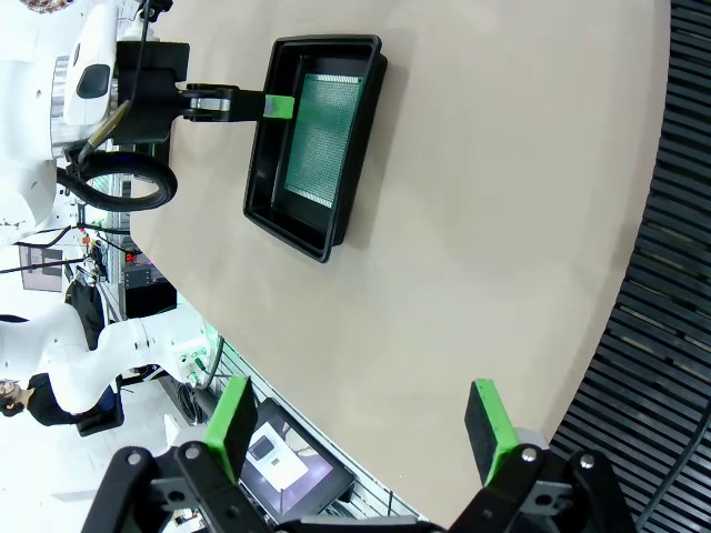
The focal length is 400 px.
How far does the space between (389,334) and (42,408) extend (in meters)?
2.810

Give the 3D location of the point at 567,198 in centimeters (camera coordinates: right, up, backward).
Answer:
(13.0, 4.9, -21.6)

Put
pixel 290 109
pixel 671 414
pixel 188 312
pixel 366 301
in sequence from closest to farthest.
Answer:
pixel 671 414 < pixel 366 301 < pixel 290 109 < pixel 188 312

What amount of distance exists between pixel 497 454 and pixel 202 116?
1.048ft

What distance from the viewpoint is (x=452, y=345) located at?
28.9cm

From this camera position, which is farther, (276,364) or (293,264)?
(276,364)

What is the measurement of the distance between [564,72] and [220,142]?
0.426 m

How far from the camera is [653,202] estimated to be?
0.165 metres

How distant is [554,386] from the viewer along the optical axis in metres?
0.235

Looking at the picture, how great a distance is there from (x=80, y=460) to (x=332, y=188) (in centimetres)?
300.1

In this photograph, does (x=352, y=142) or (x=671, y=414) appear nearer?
(x=671, y=414)

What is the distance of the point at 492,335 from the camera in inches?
10.41

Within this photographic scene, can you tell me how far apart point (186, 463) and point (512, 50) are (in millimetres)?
281

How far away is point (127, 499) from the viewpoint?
0.074m

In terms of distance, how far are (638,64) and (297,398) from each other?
0.444 metres

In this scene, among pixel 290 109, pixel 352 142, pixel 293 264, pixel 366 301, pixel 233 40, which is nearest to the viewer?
pixel 352 142

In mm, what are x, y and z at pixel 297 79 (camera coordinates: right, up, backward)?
(-58, 200, -364)

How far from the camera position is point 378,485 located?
56.4 centimetres

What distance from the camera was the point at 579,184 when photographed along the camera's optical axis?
0.687ft

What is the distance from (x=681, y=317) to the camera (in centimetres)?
15.9

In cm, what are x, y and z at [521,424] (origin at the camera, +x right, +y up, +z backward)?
(11.9, -10.5, -25.4)

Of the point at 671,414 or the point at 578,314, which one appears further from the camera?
the point at 578,314

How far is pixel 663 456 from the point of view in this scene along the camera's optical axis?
16.5 cm
